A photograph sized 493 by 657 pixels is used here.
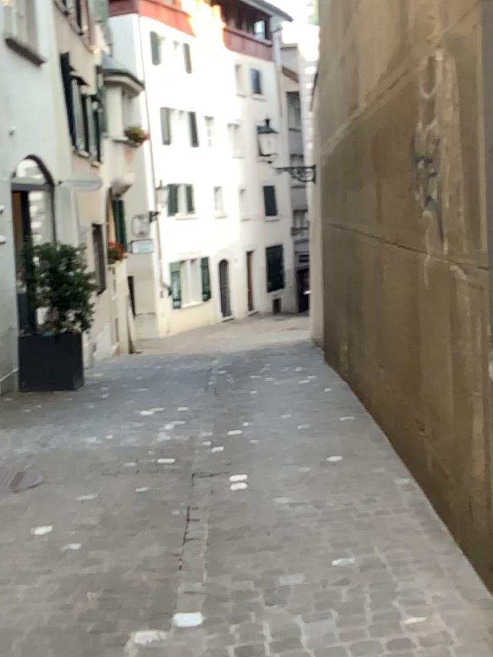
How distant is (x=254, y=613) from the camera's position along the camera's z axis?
3.58 metres

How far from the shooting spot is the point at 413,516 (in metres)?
4.59

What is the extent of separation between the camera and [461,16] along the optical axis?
3798mm

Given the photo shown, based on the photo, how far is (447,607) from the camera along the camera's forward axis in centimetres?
345

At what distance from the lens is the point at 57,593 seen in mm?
3872

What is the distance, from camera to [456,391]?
4230 millimetres

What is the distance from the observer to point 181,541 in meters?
4.48

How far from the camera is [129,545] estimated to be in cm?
444
